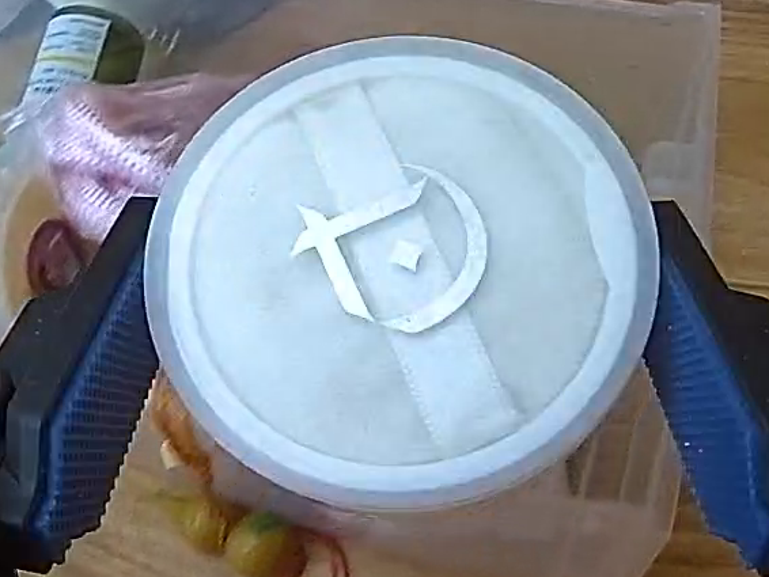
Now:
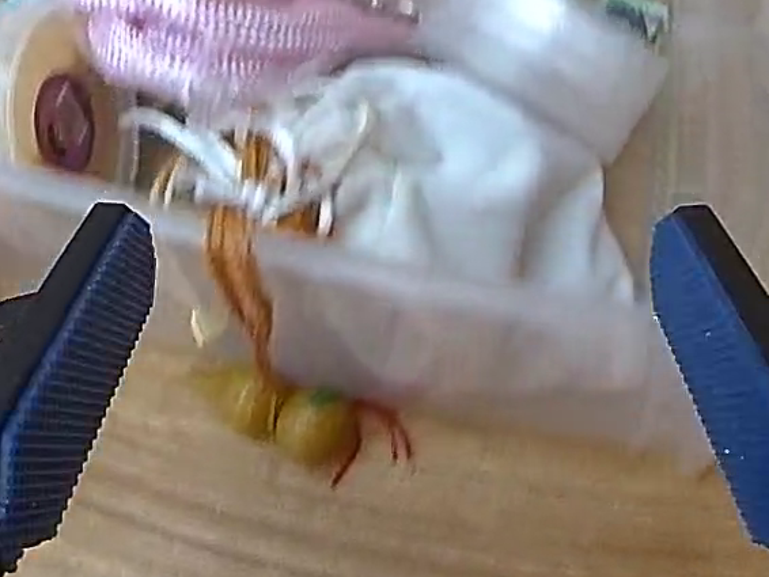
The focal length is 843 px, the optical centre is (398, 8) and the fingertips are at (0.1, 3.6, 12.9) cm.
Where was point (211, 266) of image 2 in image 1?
[160, 425]
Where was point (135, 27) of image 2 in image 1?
[107, 187]
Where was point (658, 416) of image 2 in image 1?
[571, 564]
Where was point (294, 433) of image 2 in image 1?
[240, 553]
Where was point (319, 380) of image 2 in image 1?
[267, 507]
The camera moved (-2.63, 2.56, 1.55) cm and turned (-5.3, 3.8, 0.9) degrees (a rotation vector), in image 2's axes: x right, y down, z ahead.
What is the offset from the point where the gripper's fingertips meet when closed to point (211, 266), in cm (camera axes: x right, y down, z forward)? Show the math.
In image 1: (160, 425)
Lens distortion: too large to triangulate
Depth by eye ≈ 14.1 cm
Right of the camera ≈ -3.3 cm
Down from the camera ≈ 4.6 cm
Offset = (right, down, depth) - fingertips = (-3.3, 4.6, 14.1) - (0.1, 3.6, 12.9) = (-3.4, 1.0, 1.2) cm
Between the fingers? maybe
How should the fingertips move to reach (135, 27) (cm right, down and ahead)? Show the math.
In image 1: (107, 187)
Lens distortion: too large to triangulate
Depth by eye ≈ 19.0 cm
Right of the camera ≈ -6.1 cm
Down from the camera ≈ 0.5 cm
Offset = (right, down, depth) - fingertips = (-6.1, 0.5, 19.0) - (0.1, 3.6, 12.9) = (-6.2, -3.1, 6.1) cm
Between the fingers? no
